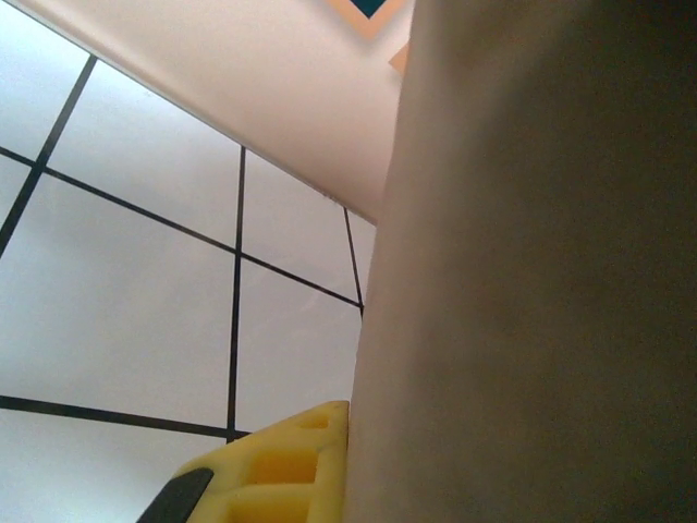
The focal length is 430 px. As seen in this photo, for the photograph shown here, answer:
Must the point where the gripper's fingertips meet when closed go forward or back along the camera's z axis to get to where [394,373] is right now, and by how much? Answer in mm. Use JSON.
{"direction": "back", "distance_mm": 36}

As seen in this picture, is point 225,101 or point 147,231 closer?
point 147,231

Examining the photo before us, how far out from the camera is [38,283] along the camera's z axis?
6.28 inches

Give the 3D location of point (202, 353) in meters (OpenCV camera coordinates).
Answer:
(-0.065, 0.040, 0.193)

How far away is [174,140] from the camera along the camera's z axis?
0.840 ft

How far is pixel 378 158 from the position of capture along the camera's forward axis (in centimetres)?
36.8

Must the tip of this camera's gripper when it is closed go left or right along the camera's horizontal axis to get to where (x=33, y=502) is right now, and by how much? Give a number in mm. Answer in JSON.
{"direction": "left", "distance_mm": 94}

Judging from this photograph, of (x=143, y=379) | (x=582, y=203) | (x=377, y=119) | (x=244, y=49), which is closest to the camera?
(x=582, y=203)

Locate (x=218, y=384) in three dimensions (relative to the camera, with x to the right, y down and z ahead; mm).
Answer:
(-57, 53, 191)

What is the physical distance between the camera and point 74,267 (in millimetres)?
172

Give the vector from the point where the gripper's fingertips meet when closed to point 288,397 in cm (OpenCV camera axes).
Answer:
(-3.1, 3.2, 12.1)

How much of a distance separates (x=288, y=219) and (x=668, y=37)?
0.871 feet

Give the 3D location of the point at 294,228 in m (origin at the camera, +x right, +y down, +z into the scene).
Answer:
(-0.036, -0.025, 0.297)

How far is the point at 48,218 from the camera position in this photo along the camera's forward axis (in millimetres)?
175

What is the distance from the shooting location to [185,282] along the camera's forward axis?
208mm

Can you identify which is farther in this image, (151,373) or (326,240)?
(326,240)

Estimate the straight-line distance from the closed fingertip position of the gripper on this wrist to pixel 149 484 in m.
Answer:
0.101

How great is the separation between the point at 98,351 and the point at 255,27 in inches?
8.69

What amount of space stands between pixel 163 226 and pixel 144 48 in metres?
0.135

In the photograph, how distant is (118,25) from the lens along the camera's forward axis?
26.1 cm

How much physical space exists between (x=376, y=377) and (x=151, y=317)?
5.94 inches

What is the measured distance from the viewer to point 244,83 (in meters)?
0.302

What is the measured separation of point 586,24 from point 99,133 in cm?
23.5

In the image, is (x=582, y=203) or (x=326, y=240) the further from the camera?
(x=326, y=240)

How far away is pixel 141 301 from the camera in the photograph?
0.609 ft

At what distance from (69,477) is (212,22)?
0.849 feet

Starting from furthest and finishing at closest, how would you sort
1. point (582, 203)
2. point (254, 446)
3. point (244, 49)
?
1. point (244, 49)
2. point (254, 446)
3. point (582, 203)
